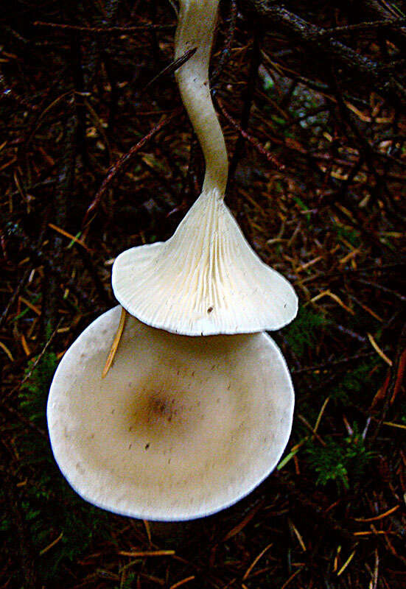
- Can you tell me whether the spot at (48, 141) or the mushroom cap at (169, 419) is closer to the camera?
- The mushroom cap at (169, 419).
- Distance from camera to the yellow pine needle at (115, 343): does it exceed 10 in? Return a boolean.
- False
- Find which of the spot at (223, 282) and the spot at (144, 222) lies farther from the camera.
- The spot at (144, 222).
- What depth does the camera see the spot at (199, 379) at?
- ~5.8 in.
